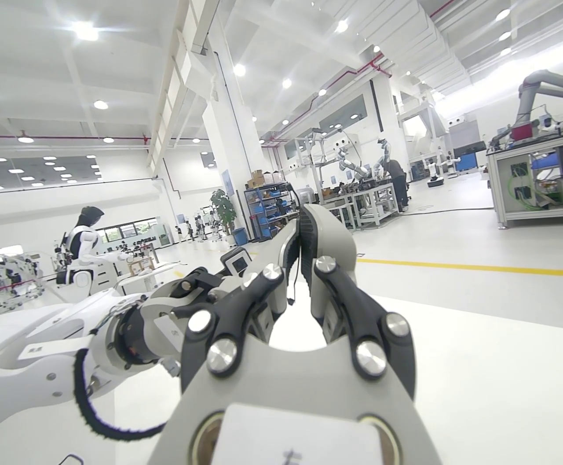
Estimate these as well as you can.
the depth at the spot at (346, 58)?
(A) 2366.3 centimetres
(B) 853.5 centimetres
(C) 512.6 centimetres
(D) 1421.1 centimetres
(C) 512.6 centimetres
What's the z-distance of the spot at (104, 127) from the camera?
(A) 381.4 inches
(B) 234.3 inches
(B) 234.3 inches
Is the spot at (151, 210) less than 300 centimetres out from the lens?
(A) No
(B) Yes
(A) No
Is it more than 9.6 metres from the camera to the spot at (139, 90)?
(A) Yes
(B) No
(B) No
